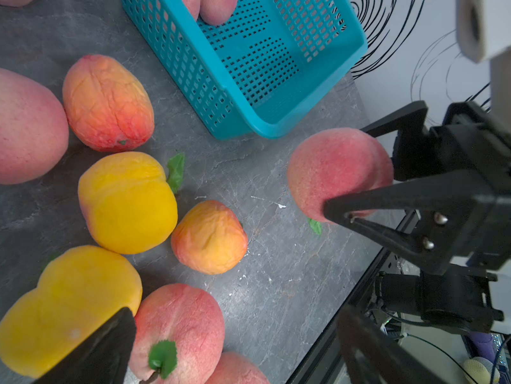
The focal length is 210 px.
If the gripper's lateral error is its position minus the leaf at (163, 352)'s, with rightward positive in the camera view, is that error positive or negative? positive
Measuring x from the photo's centre, increasing to the right, is the leaf's horizontal error positive or negative? negative
To drag a selection box from the center of the wrinkled orange-red peach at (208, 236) to the center of the leaf in top-origin pixel coordinates, would the y displacement be negative or positive? positive
